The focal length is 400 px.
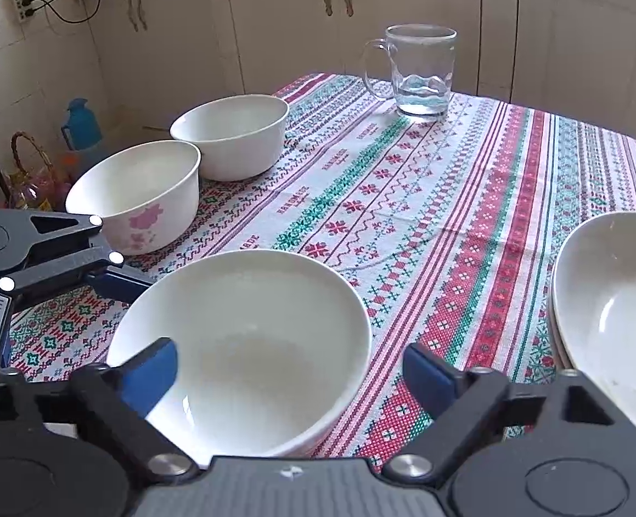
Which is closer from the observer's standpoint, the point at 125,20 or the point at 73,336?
the point at 73,336

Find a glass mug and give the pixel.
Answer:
[418,69]

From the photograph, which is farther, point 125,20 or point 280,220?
point 125,20

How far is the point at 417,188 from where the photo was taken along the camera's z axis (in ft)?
1.096

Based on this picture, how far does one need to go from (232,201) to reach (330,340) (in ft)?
0.675

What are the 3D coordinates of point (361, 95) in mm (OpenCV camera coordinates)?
(59, -215, 509)

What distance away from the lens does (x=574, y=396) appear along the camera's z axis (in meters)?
0.078

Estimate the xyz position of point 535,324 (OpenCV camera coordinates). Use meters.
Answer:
(0.130, 0.039, 0.217)

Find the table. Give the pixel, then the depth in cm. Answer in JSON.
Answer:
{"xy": [497, 183], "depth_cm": 33.2}

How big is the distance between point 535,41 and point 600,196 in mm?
675

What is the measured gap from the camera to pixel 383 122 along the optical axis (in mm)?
435

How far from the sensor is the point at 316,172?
363 millimetres

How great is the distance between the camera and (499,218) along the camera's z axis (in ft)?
0.965

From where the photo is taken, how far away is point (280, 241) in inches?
11.66

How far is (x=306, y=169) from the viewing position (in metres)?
0.369

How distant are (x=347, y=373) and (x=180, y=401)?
7.6cm

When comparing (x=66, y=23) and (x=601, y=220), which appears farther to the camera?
(x=66, y=23)

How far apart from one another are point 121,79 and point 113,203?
1.601m

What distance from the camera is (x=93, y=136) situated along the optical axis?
143.7 centimetres
